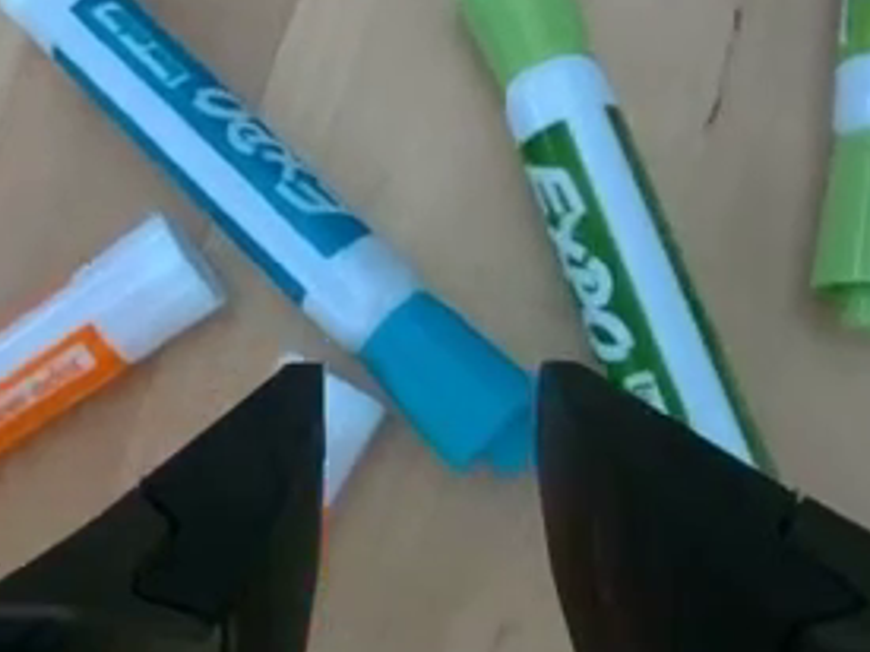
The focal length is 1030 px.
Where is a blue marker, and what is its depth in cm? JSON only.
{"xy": [453, 381], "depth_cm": 15.1}
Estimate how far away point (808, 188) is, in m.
0.161
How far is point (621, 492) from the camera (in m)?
0.079
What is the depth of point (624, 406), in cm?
9.1
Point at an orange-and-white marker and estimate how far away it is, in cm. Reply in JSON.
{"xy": [137, 292], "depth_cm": 16.3}
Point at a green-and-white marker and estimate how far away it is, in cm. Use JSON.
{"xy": [596, 197], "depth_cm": 15.2}
